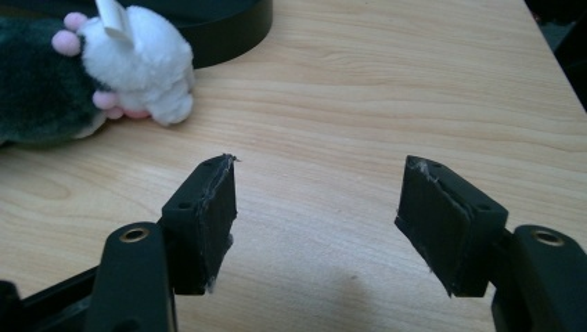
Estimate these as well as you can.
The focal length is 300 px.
Input: I need to know if the spot at pixel (586, 231) is closer than 10 in to the camera.
Output: Yes.
Input: Say the depth of the plush toy at pixel (104, 69). Use inches.
Output: 5.3 in.
Input: Quick sanity check: the spot at pixel (310, 151) more than 12 in out from the camera?
Output: No.
Input: What distance is the spot at pixel (547, 234) from the camera at? Use inches.
Output: 2.5 in.
